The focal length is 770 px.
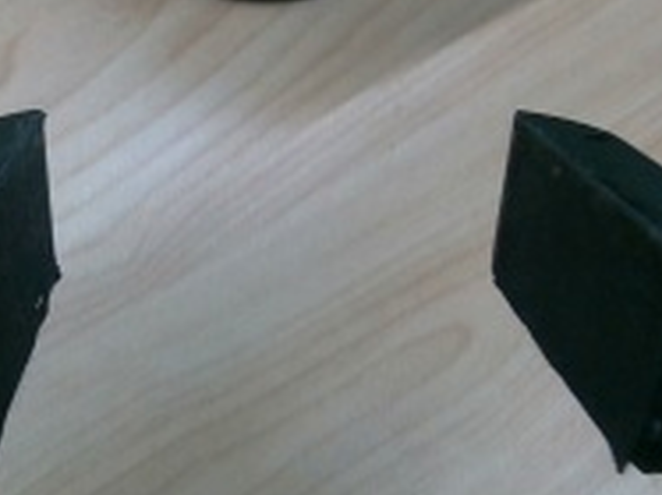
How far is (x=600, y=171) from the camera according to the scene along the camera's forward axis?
0.092m

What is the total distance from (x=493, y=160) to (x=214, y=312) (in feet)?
0.275

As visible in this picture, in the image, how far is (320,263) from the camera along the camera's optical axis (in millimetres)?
187

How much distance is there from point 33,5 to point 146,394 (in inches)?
4.53

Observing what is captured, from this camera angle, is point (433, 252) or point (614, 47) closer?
point (433, 252)

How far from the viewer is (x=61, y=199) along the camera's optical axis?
18.2 centimetres

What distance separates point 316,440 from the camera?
0.171 metres

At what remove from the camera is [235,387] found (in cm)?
17.2

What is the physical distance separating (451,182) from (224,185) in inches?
2.28

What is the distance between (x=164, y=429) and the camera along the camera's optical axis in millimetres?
166

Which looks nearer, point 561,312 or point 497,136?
point 561,312

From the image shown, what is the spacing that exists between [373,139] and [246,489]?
0.304ft

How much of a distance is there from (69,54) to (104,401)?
0.311 feet

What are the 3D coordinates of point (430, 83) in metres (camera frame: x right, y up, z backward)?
(0.026, 0.045, -0.213)

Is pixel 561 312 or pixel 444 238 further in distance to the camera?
pixel 444 238

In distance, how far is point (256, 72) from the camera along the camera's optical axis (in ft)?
0.675

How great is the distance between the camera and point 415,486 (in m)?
0.171

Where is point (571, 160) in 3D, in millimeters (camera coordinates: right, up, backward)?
(28, 10, -95)

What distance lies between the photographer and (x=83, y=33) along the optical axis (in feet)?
0.662

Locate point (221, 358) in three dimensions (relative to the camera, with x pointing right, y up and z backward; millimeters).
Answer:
(-25, -25, -174)

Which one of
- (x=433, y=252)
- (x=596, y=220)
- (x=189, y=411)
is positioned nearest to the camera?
(x=596, y=220)

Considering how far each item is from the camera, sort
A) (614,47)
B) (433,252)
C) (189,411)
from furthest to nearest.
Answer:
(614,47), (433,252), (189,411)

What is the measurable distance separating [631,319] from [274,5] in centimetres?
15.8
